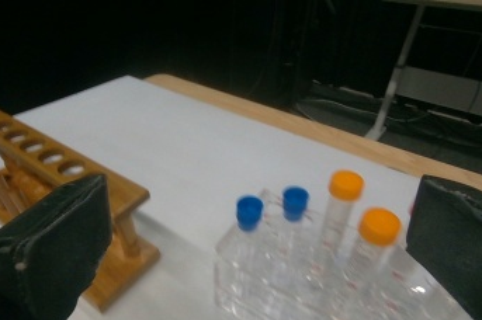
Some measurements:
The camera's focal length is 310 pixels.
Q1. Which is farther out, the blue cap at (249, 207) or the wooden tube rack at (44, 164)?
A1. The wooden tube rack.

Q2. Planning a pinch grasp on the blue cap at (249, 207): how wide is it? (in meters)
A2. Approx. 0.015 meters.

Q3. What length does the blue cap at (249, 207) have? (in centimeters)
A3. Approx. 2.1 centimeters.

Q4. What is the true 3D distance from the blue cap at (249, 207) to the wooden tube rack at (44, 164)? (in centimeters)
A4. Approx. 18.9 centimeters.

